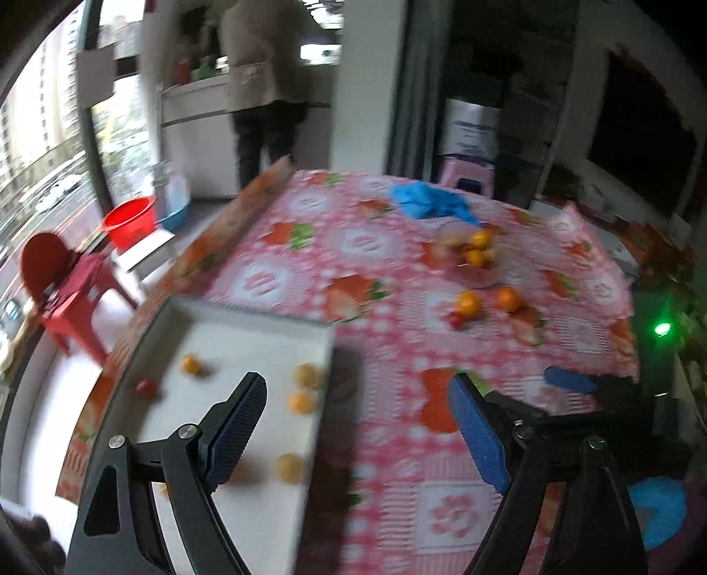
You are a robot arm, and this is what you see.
Operator: At what distance from the camera does the red fruit @ (147, 387) appear, in centimeters?
Robot: 21.2
Operator: Which lies at the greater depth: the white tray @ (248, 319) or the red basin @ (131, 219)?
Robot: red basin
Operator: Let me know the depth of point (186, 117). Use centimeters.
Robot: 110.6
Operator: Tell me which of point (151, 429) and the pink stool @ (469, 175) is more distant from the lens.
Robot: pink stool @ (469, 175)
Operator: camera to point (161, 353) distance pls
Use centimeters.
Robot: 25.7
Operator: For this image, determine the depth of point (177, 131). Use centimeters.
Robot: 116.2
Operator: What distance is point (458, 236) from the camera at, in centimeters?
Robot: 42.2
Operator: Point (520, 183) is how far from the camera, in centimeters?
Robot: 150.5
